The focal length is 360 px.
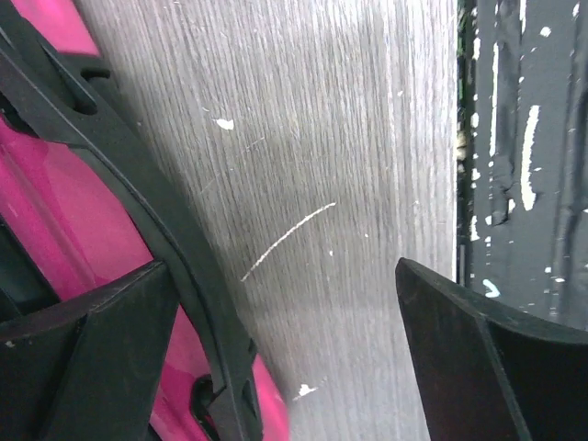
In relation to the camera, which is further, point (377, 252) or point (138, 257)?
point (377, 252)

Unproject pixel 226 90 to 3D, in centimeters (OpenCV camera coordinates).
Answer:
(-3.5, -6.8, 18.5)

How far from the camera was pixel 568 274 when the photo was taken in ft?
0.62

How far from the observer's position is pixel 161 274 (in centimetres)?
12.5

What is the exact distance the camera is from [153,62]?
0.19 meters

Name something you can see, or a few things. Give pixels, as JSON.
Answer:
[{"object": "pink shell", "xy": [64, 220]}]

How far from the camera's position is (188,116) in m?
0.20

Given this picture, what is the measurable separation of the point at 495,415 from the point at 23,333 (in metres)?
0.10

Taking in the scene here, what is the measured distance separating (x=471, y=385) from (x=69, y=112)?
14.4 centimetres

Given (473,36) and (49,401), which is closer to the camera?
(49,401)

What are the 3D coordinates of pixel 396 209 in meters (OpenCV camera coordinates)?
(0.055, -0.007, 0.193)

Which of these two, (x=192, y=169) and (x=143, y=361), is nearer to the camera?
(x=143, y=361)

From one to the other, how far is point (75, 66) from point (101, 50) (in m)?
0.06

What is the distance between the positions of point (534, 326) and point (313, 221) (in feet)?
0.45

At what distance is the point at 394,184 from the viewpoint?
0.616 feet

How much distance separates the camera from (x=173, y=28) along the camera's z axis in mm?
178

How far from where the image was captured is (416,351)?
0.408ft

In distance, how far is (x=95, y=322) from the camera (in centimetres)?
8.3
